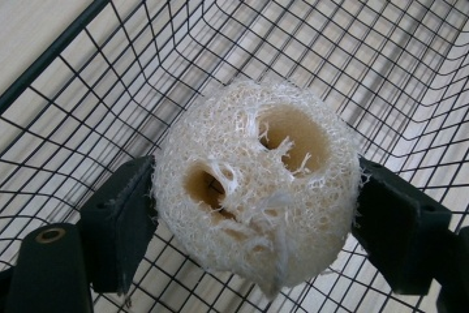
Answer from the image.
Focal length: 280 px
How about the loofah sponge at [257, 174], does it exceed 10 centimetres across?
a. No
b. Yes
a
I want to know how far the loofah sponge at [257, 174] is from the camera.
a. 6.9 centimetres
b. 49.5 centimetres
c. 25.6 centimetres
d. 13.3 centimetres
a
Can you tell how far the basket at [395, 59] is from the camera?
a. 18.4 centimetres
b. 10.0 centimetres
a
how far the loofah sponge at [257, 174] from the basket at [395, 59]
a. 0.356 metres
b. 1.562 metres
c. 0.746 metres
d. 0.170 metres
d
